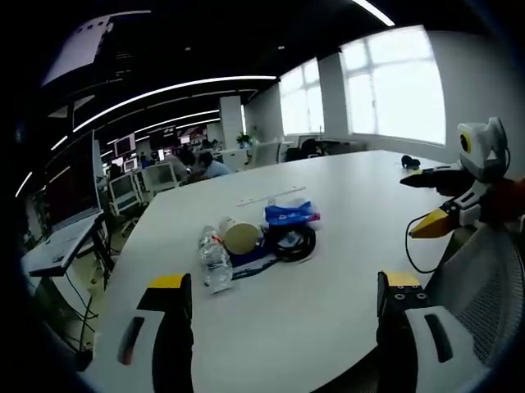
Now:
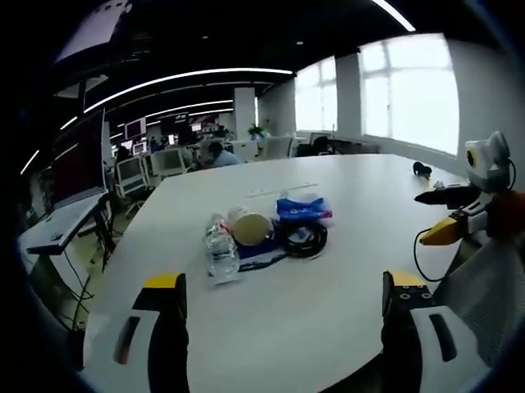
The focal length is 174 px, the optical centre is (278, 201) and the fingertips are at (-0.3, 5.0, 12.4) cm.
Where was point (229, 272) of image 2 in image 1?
[224, 280]
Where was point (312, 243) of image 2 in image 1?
[301, 247]
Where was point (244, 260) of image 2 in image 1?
[237, 268]
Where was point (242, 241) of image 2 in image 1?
[233, 251]
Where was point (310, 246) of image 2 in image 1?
[300, 249]
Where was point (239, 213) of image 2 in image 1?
[228, 223]
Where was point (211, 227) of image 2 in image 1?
[203, 238]
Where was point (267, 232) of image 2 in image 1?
[257, 239]
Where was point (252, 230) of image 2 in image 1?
[242, 239]
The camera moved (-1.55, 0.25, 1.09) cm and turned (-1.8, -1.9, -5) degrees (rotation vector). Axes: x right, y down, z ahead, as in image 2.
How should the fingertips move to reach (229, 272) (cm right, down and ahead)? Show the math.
In image 1: (224, 280)
Lens distortion: too large to triangulate
Depth by eye ~ 27.0 cm
Right of the camera ~ -8.2 cm
Down from the camera ~ 11.9 cm
Offset = (right, down, depth) - fingertips = (-8.2, 11.9, 27.0) - (-0.3, 5.0, 12.4) = (-7.9, 6.9, 14.6) cm
Would closing now pinch that exact spot? no
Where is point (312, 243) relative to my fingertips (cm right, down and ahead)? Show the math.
In image 1: (301, 247)
Lens distortion: small
Without the rotation = (301, 247) rotated by (1.8, 1.9, 5) degrees = (303, 243)
Shift in x = 303 - 312 = -9 px, too small to triangulate
Depth by eye ~ 33.3 cm
Right of the camera ~ 6.6 cm
Down from the camera ~ 8.2 cm
Offset = (right, down, depth) - fingertips = (6.6, 8.2, 33.3) - (-0.3, 5.0, 12.4) = (6.9, 3.2, 20.9) cm
Would closing now pinch that exact spot? no
